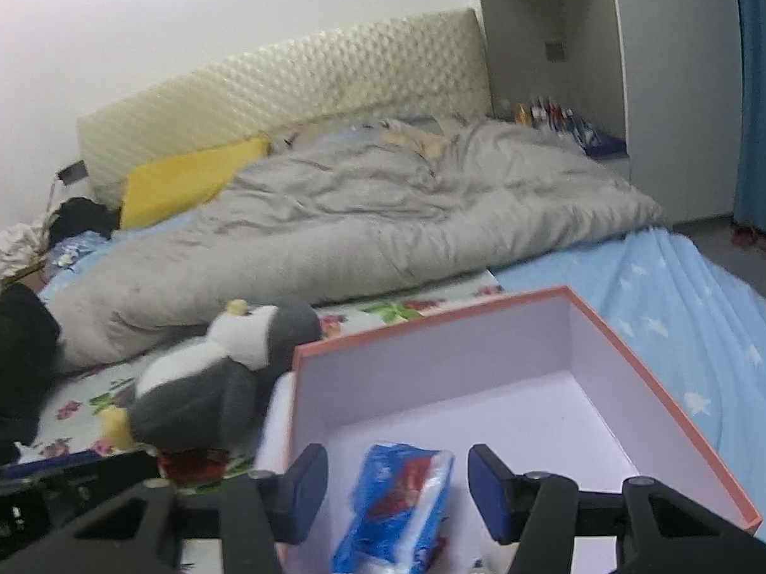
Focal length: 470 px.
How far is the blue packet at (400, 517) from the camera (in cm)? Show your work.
Physical size ≈ 7.2 cm
Edge pixels: (351, 504), (437, 528)
Apparent size = √((437 - 351)² + (528 - 504)²) = 89 px
Depth = focal length · physical size / apparent size = 470 · 7.2 / 89 = 38.0 cm
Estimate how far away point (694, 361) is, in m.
0.51
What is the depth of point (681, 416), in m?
0.30
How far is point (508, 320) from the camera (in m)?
0.51
